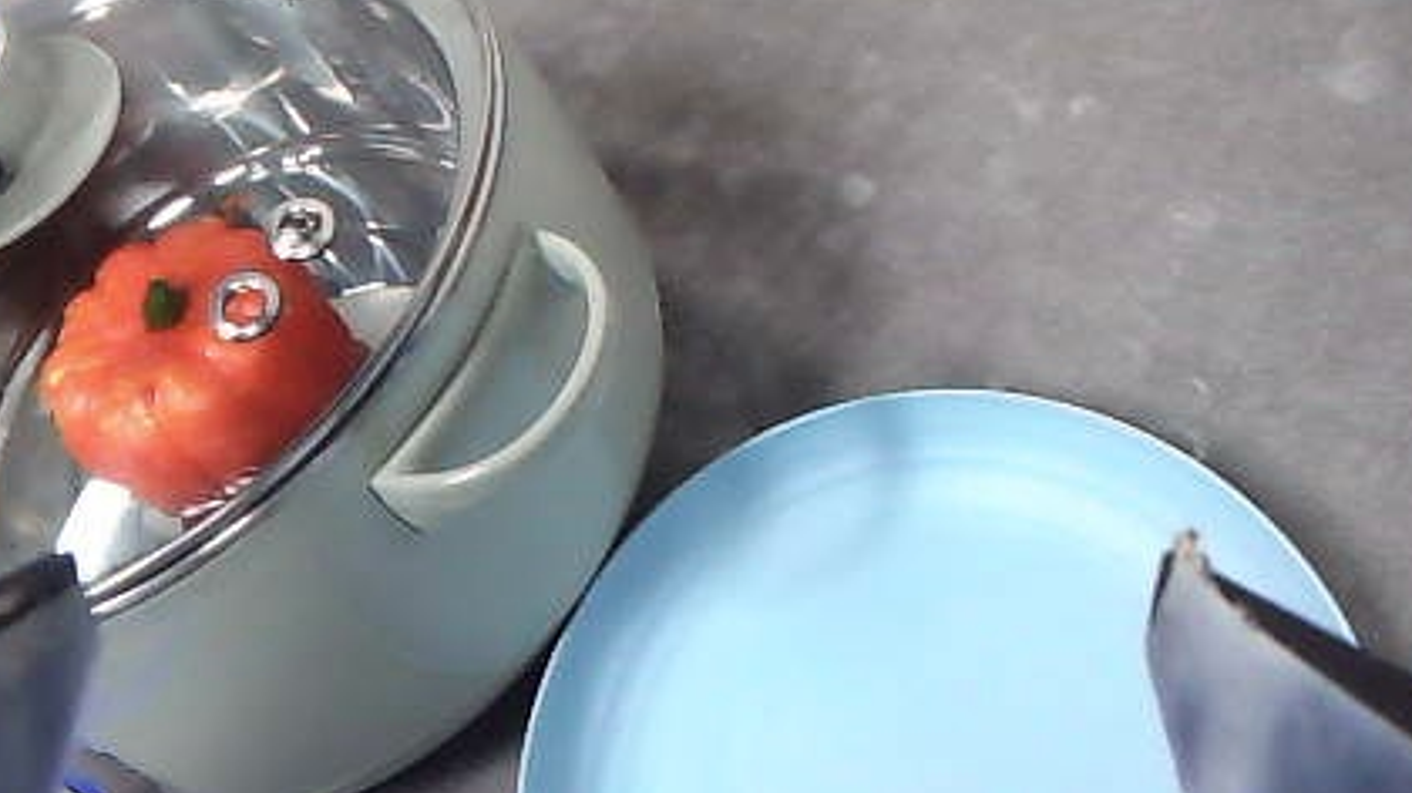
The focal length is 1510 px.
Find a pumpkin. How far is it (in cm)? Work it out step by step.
Position in the image: (203, 351)
Endpoints: (83, 466), (285, 264)
Apparent span = √((285 − 83)² + (466 − 264)²) = 286 px
Actual span ≈ 7.4 cm
Distance = focal length × actual span ÷ apparent span = 1510 × 7.4 ÷ 286 = 39.1 cm
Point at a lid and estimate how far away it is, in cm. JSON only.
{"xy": [253, 52], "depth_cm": 46.3}
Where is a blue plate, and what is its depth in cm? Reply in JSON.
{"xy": [852, 781], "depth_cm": 37.3}
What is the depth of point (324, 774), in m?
0.38
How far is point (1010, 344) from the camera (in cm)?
42.8
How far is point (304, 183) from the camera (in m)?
0.48
